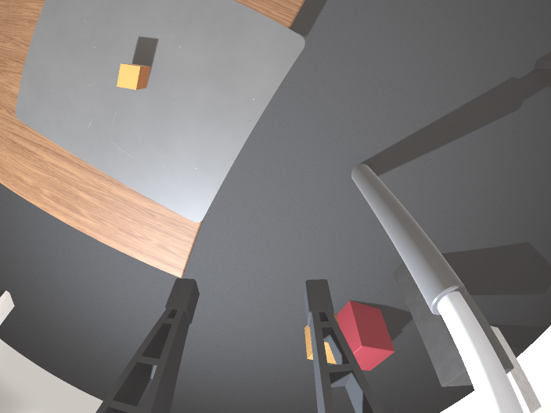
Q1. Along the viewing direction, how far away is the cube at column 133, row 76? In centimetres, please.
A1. 27 centimeters

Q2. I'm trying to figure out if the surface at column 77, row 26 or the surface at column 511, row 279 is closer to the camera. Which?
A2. the surface at column 77, row 26

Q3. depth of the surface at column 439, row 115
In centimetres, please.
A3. 98 centimeters

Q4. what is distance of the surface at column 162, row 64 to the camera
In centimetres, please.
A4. 29 centimeters

